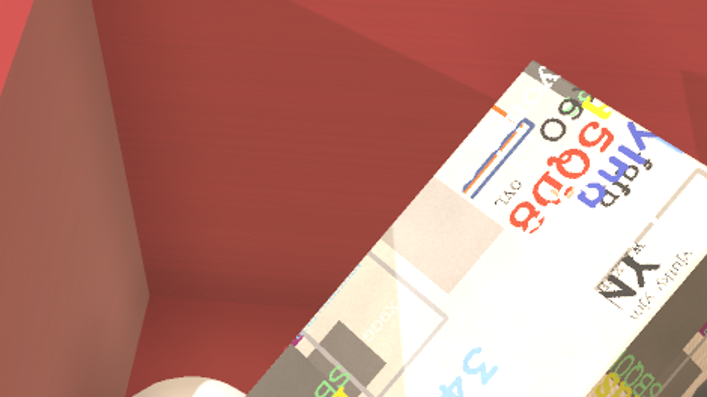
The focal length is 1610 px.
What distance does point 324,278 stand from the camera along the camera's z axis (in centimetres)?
67.0

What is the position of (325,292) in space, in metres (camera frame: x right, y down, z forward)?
(-0.012, 0.040, 0.677)

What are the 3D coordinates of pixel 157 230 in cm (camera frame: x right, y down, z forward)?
(-8.0, 1.3, 65.8)

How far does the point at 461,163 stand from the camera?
516mm

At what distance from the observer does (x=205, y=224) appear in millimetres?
651

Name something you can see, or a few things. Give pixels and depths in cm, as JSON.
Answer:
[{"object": "box", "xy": [506, 361], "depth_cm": 46.9}]

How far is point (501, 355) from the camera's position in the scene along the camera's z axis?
0.47m

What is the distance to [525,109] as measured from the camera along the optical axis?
512mm

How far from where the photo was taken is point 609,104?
1.879 ft

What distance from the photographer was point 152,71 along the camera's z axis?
23.10 inches

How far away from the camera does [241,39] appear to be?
569mm
